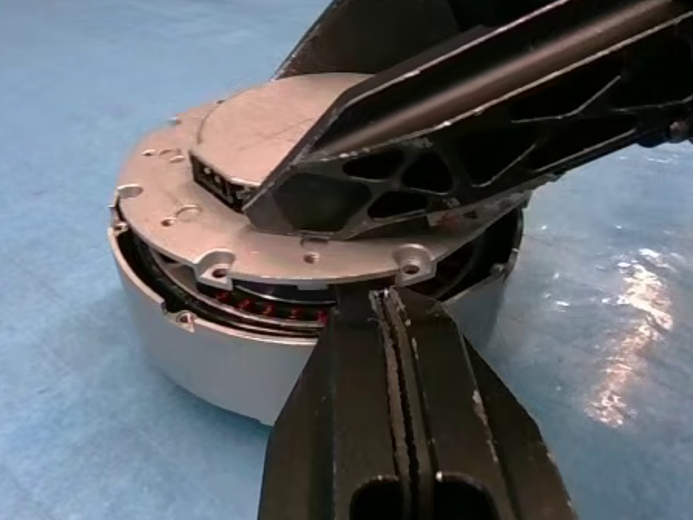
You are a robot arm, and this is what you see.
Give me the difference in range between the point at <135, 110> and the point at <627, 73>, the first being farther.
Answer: approximately 18.0cm
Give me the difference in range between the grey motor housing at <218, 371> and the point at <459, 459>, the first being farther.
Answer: approximately 5.8cm
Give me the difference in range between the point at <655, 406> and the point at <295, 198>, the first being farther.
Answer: approximately 3.6cm
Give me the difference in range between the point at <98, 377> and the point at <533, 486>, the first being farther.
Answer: approximately 8.3cm
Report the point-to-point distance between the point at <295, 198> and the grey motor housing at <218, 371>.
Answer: approximately 3.9cm
